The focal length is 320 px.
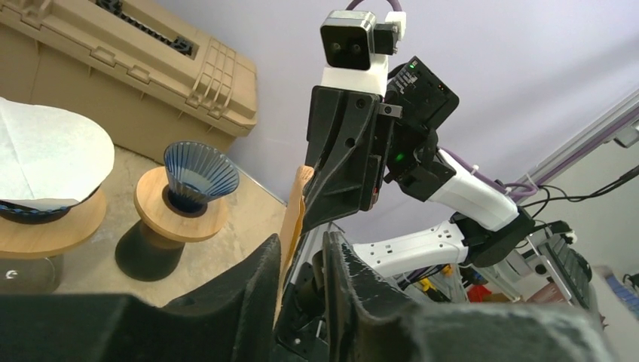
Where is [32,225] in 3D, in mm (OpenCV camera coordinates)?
(-267, 38, 291)

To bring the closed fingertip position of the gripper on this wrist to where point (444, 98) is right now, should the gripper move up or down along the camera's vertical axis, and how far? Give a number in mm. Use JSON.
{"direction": "up", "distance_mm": 109}

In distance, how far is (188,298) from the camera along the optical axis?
75mm

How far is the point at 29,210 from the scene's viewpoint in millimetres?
257

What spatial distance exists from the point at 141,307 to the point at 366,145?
0.791 ft

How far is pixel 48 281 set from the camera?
1.271 ft

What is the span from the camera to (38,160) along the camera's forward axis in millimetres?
296

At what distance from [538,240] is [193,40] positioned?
75.6cm

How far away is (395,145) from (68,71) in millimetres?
501

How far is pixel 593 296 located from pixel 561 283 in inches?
5.57

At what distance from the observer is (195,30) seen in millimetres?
641

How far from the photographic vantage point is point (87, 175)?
27.3 centimetres

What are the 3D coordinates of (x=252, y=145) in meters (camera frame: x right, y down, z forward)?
(-0.184, -0.097, 0.829)

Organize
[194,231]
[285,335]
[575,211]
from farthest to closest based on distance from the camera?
[575,211] → [285,335] → [194,231]

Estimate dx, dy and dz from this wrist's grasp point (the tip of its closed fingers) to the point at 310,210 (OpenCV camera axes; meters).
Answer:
(-0.002, -0.005, 0.086)

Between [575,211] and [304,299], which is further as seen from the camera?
[575,211]

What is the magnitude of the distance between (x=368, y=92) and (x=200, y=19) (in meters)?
0.607

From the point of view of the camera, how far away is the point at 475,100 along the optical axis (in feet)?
2.278

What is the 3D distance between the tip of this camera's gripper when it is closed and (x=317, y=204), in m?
0.093

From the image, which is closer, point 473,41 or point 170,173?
point 170,173

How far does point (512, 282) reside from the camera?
1.297 m

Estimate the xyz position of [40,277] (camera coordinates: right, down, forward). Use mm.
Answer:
(-340, 112, 382)

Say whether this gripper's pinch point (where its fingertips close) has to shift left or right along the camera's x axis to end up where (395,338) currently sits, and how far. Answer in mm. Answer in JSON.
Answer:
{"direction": "right", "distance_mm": 16}

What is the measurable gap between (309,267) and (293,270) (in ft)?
0.119

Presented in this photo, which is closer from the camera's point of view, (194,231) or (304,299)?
(194,231)

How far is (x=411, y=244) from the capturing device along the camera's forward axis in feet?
1.775

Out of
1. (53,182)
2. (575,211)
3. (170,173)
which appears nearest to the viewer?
(53,182)
